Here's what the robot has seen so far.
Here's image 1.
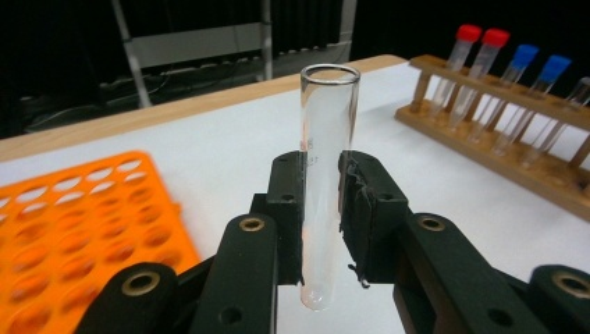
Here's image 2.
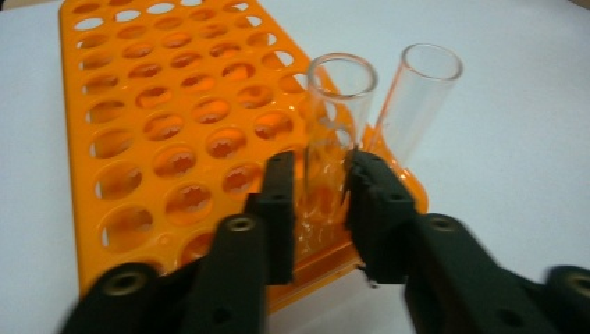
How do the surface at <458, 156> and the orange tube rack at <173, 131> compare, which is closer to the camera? The orange tube rack at <173, 131>
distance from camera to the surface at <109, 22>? 0.192 m
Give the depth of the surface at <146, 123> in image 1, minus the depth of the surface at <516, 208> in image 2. 0.265 m
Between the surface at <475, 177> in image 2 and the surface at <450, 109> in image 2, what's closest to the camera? The surface at <475, 177> in image 2
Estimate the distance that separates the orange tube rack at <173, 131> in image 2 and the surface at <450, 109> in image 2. 0.183 m
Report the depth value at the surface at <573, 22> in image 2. 0.281 m
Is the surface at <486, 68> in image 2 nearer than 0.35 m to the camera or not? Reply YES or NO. YES
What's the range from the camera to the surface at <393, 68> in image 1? 0.584 m
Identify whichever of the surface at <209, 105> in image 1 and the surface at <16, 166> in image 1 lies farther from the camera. The surface at <209, 105> in image 1
